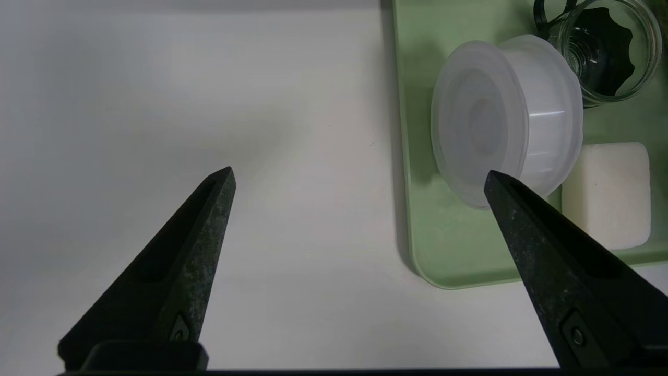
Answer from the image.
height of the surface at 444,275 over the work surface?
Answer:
0 mm.
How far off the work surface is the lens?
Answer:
261 mm.
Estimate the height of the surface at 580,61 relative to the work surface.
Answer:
17 mm.
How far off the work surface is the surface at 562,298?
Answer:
187 mm.
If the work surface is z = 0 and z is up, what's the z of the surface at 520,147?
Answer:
102 mm.
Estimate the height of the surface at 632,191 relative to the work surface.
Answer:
30 mm.
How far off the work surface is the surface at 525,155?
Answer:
104 mm.
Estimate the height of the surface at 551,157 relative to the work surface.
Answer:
97 mm.
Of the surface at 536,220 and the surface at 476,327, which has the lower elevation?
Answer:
The surface at 476,327.
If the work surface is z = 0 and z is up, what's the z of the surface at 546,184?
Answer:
86 mm.
